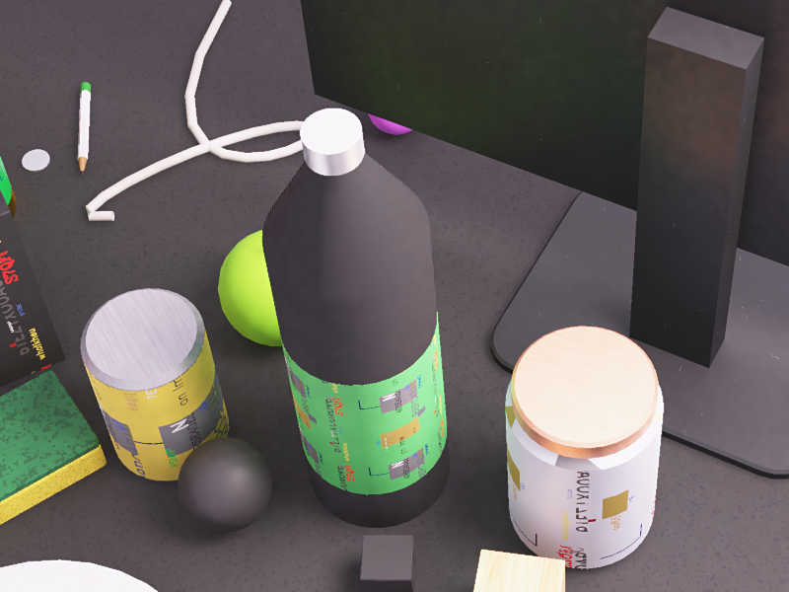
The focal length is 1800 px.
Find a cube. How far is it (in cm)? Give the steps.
Pixel: (388, 563)
Edge pixels: (361, 563), (415, 563)
Size in the image = 415 - 361 = 54 px
Physical size ≈ 3.2 cm
Depth = focal length * physical size / size in the image = 1800 * 3.2 / 54 = 106.7 cm
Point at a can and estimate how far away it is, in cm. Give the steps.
Pixel: (154, 380)
Edge pixels: (125, 292), (185, 458)
Size in the image = sqrt((185 - 125)^2 + (458 - 292)^2) = 177 px
Physical size ≈ 11.0 cm
Depth = focal length * physical size / size in the image = 1800 * 11.0 / 177 = 111.9 cm
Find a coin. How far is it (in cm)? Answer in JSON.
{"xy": [35, 160], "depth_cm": 129.6}
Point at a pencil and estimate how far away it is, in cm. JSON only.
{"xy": [84, 125], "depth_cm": 130.6}
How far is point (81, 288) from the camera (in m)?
1.225
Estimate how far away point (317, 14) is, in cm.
111.3
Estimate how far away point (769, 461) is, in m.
1.095
